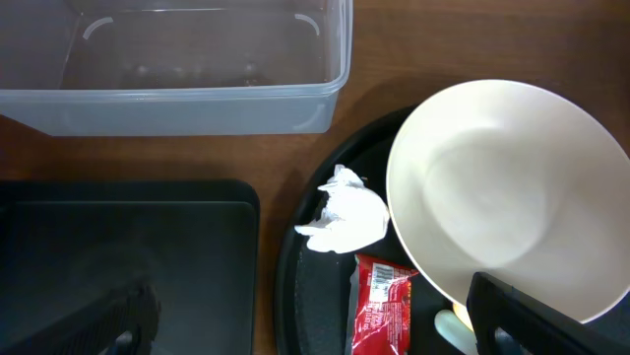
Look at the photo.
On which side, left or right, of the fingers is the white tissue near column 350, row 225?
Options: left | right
right
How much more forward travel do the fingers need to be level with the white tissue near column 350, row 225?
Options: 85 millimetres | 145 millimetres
145 millimetres
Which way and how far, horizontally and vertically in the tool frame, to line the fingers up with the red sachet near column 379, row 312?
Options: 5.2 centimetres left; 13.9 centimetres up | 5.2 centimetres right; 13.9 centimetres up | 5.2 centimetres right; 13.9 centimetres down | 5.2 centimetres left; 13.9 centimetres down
5.2 centimetres right; 13.9 centimetres down
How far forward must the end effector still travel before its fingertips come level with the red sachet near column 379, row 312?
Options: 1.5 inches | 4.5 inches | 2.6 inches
4.5 inches
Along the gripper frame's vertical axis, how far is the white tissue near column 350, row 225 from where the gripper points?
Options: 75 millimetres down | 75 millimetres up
75 millimetres down
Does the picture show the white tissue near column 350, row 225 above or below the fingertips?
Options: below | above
above
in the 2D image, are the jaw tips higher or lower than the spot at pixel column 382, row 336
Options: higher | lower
higher
